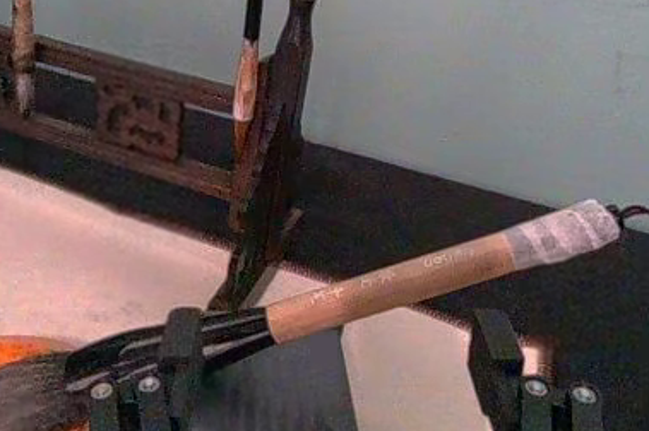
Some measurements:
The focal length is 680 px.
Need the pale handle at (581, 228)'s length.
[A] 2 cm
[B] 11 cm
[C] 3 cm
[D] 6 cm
B
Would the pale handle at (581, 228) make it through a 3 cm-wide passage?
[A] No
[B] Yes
B
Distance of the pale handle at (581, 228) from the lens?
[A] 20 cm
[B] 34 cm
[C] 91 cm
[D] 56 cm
A
